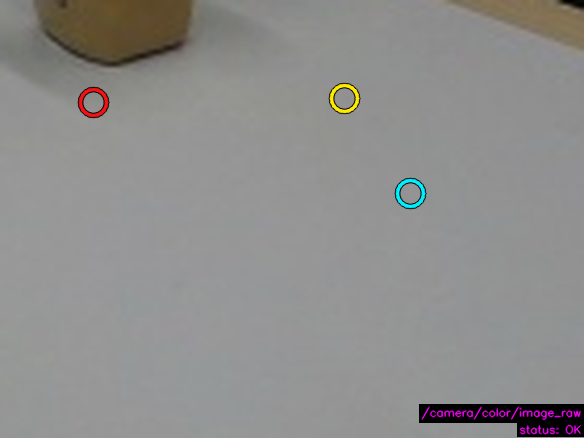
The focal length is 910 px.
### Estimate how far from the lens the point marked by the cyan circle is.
around 0.356 meters

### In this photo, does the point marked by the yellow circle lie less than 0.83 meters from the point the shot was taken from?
yep

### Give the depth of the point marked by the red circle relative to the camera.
around 0.406 meters

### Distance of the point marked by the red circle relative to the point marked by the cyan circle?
around 0.149 meters

